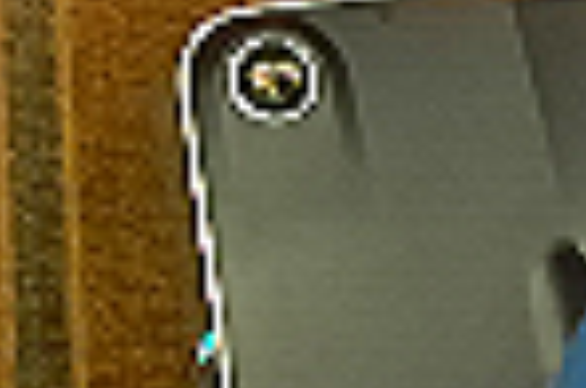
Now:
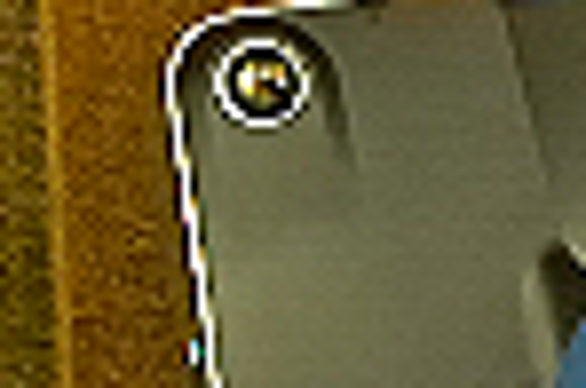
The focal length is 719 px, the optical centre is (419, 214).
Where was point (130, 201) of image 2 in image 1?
[147, 260]
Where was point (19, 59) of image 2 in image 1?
[37, 116]
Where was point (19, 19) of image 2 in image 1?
[37, 76]
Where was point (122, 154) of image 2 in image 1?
[139, 211]
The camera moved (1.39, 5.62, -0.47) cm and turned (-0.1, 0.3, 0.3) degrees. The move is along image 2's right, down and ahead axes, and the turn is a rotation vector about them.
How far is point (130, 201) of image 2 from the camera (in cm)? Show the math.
In image 1: (147, 260)
Lens distortion: small
Without the rotation = (147, 260) rotated by (0.1, -0.3, -0.3) degrees = (143, 260)
Shift in y = 260 - 201 = 59 px
Pixels from centre = 260 - 214 = 46 px
Depth = (focal length · move down - pixels from centre · move ahead) / shift = (719 · 5.62 - 46 · (-0.47)) / 59 = (4040.78 - (-21.62)) / 59 = 4062.4 / 59 = 68.9 cm
